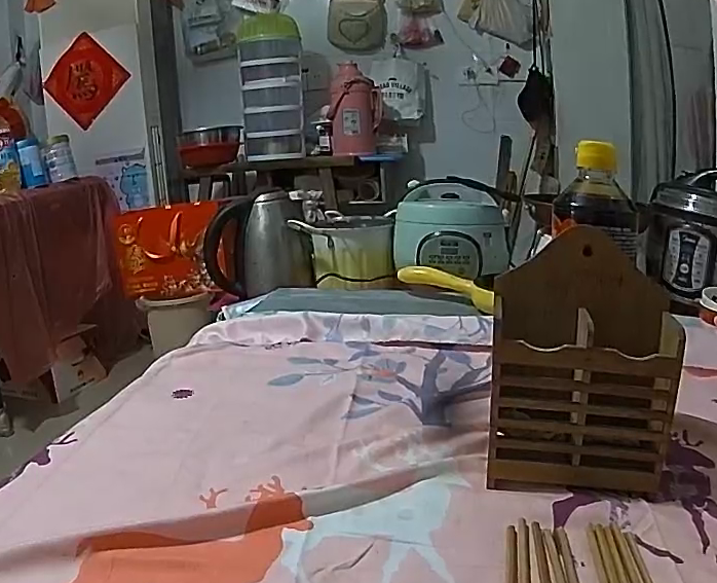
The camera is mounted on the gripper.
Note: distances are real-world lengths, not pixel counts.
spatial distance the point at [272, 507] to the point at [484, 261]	78.5 centimeters
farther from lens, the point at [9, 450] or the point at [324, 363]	the point at [9, 450]
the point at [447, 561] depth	37.4 centimeters
